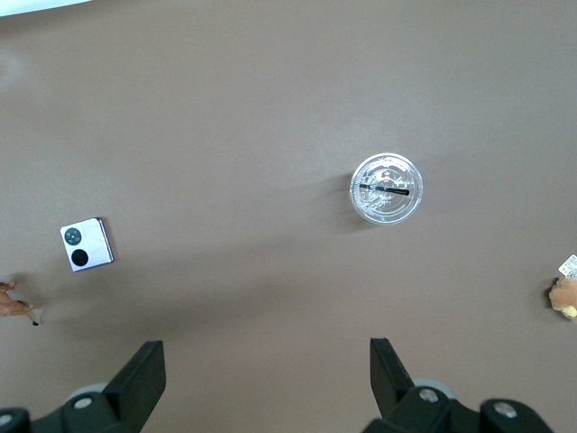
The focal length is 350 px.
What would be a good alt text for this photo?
A robot gripper's black fingers over a plain brownish-grey surface with a few small objects spread across it.
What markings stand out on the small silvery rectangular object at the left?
Two dark circles
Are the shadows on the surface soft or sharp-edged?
Mostly soft
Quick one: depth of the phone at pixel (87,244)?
About 636 millimetres
